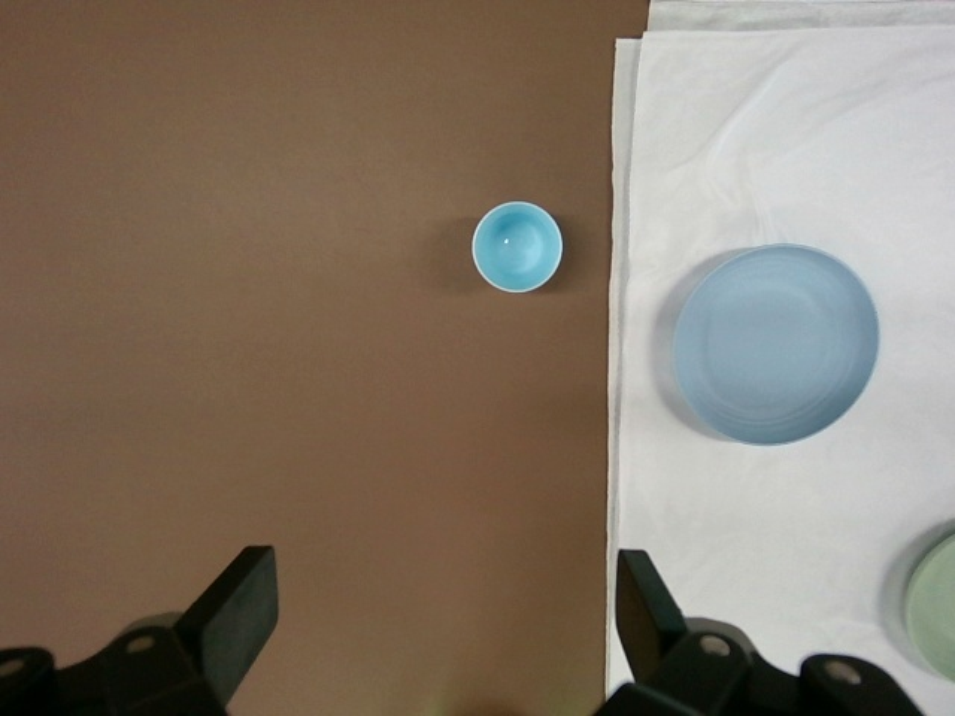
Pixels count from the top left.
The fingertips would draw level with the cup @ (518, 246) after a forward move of 42.1 centimeters.
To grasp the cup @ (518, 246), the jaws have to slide right.
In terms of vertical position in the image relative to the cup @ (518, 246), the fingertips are further down.
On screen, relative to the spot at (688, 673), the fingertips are higher.
